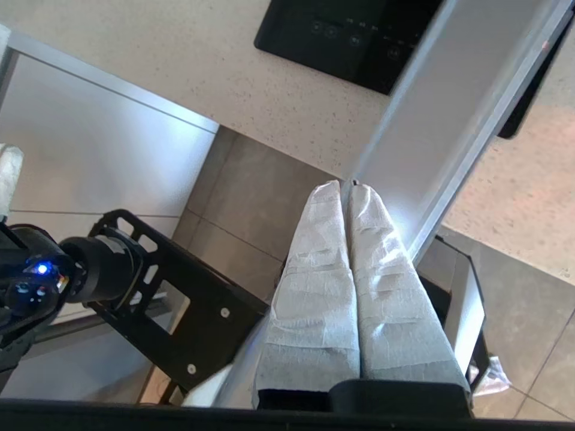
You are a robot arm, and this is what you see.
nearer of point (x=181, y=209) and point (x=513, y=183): Point (x=513, y=183)
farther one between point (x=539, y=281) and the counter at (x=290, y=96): Point (x=539, y=281)
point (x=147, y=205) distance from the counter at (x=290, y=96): 90 cm
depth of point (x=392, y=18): 39 cm
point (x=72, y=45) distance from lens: 57 cm
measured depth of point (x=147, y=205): 122 cm
